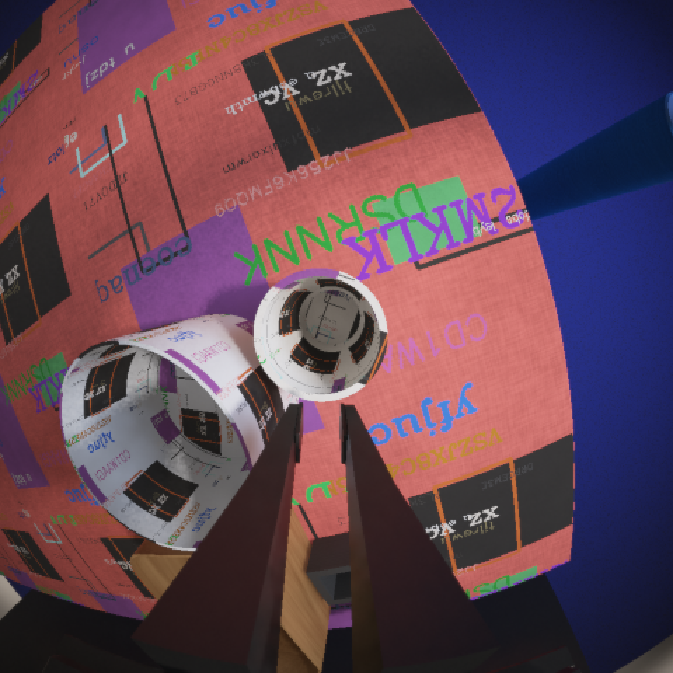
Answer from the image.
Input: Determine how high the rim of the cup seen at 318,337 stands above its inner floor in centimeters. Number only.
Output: 8.1
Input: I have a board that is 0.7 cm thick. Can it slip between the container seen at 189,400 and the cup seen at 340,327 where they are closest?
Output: Yes.
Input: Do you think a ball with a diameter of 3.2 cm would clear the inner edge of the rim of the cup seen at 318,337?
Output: Yes.
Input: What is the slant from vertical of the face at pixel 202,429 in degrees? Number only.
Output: 90
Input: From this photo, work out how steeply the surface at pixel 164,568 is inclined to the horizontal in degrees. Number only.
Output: 90
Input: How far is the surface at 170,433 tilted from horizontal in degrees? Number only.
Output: 88
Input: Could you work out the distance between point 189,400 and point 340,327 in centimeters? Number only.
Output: 13.6
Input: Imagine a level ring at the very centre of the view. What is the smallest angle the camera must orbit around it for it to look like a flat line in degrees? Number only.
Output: 79
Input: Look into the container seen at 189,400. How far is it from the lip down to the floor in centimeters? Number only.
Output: 11.1
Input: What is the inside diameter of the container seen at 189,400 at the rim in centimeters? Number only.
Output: 12.0
